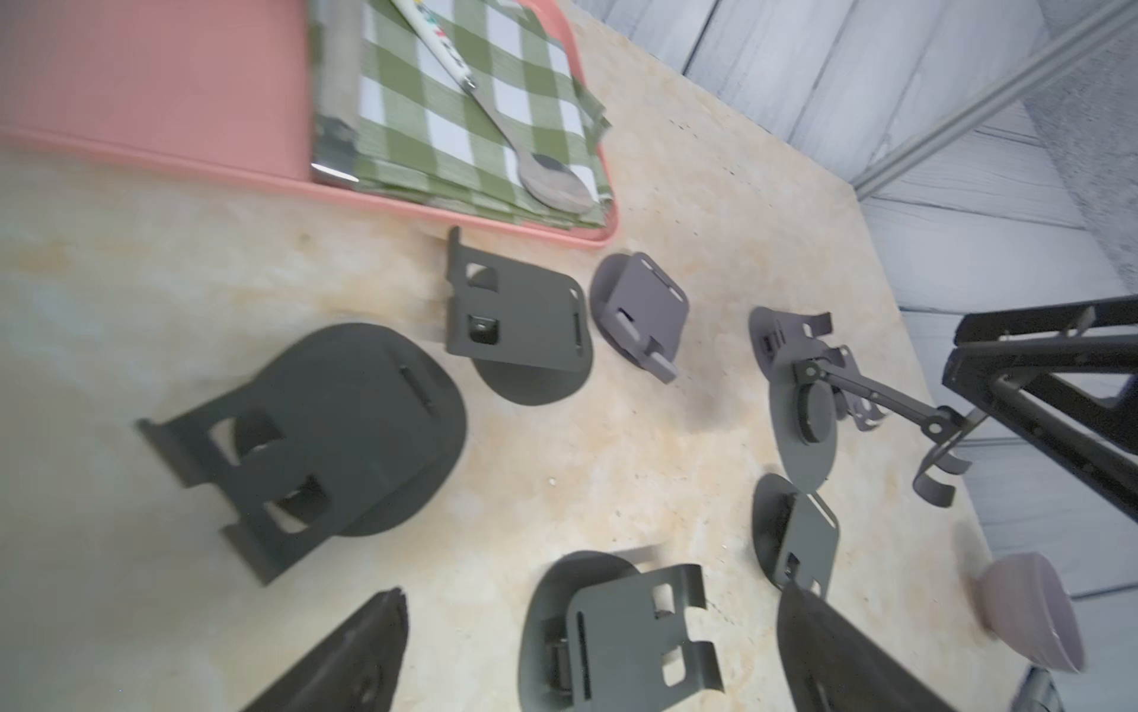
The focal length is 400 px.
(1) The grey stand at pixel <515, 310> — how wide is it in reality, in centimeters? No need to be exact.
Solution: 8 cm wide.
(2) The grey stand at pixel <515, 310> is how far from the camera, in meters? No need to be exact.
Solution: Somewhere near 0.21 m.
